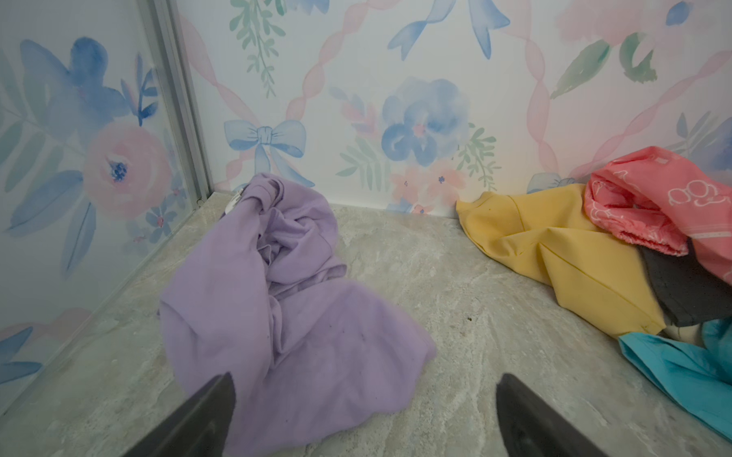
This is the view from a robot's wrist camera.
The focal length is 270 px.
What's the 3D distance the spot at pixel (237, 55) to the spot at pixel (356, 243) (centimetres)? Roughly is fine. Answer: About 33 cm
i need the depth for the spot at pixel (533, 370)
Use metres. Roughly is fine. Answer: About 0.30 m
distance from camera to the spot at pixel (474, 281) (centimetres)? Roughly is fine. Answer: About 39 cm
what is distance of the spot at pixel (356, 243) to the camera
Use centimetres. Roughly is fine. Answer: About 43 cm
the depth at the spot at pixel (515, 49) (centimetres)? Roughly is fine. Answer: About 42 cm
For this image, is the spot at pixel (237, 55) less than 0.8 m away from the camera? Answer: Yep
